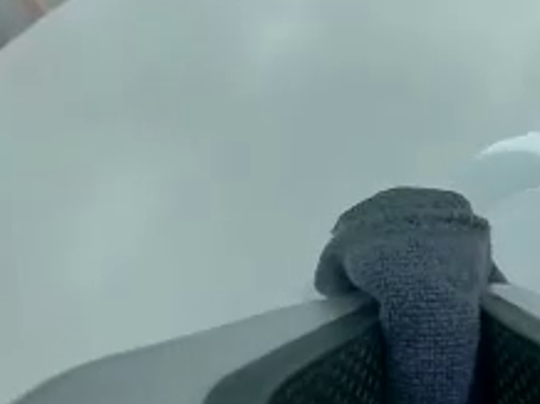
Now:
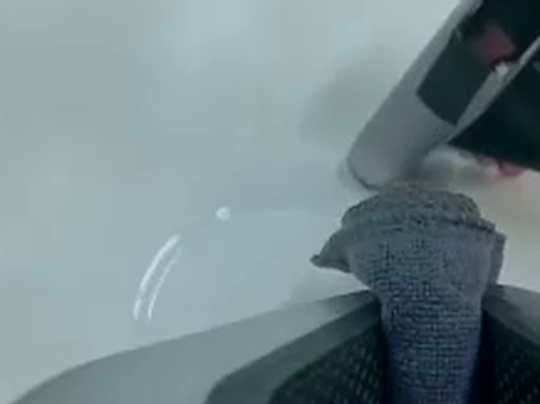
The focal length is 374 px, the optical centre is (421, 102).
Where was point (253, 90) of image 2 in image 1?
[454, 88]
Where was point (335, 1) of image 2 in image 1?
out of view
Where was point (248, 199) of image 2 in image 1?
[498, 193]
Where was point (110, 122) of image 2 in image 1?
[320, 129]
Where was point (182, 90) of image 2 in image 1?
[383, 92]
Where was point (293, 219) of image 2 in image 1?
out of view
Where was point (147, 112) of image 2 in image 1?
[357, 116]
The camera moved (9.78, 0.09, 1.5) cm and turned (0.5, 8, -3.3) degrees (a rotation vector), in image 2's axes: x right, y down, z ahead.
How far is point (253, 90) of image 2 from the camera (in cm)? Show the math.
Match in image 1: (454, 88)
Lens distortion: too large to triangulate
Estimated depth: about 23.4 cm
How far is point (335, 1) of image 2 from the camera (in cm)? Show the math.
Match in image 1: out of view, so can't triangulate
Estimated depth: about 33.6 cm
